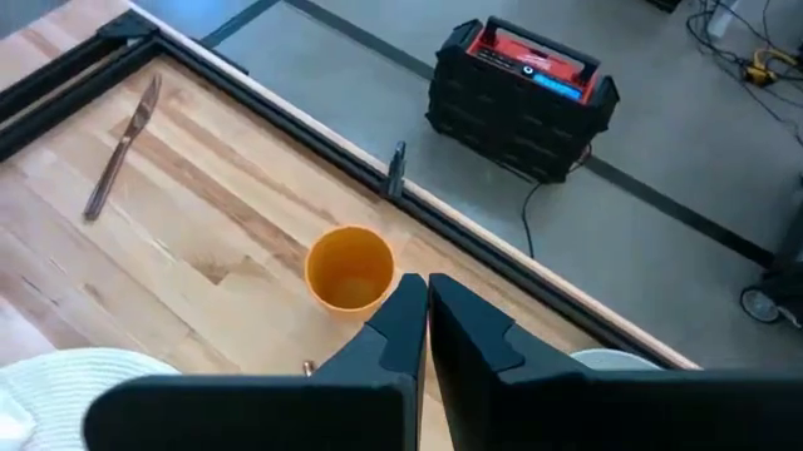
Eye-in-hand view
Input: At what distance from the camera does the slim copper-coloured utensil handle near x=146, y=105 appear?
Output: roughly 54.3 cm
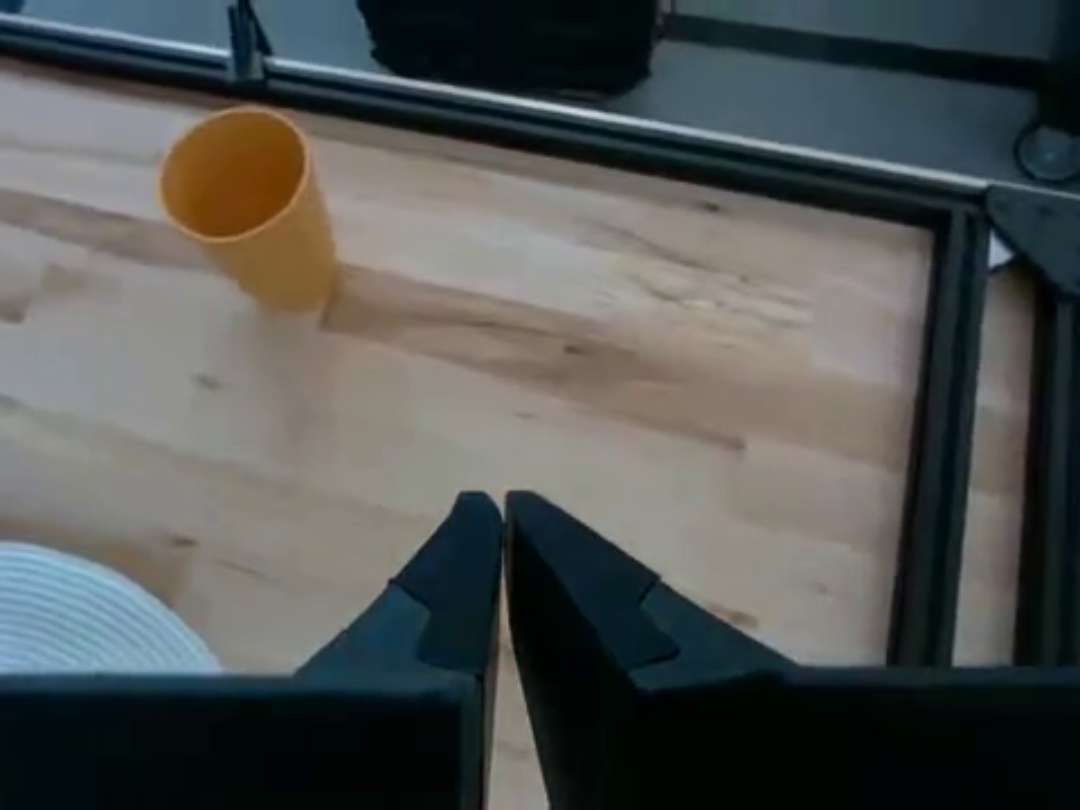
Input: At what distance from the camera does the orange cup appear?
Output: roughly 41.1 cm
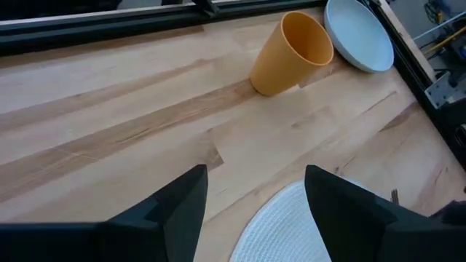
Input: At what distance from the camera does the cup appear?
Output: roughly 30.9 cm
